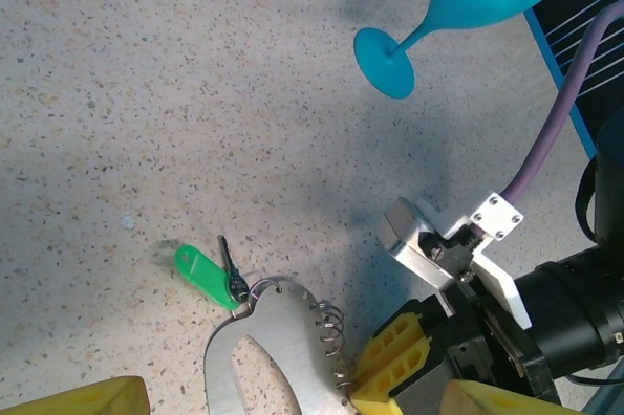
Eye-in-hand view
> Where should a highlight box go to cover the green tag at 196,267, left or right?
left
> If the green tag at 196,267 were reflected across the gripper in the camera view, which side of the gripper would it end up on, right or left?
right
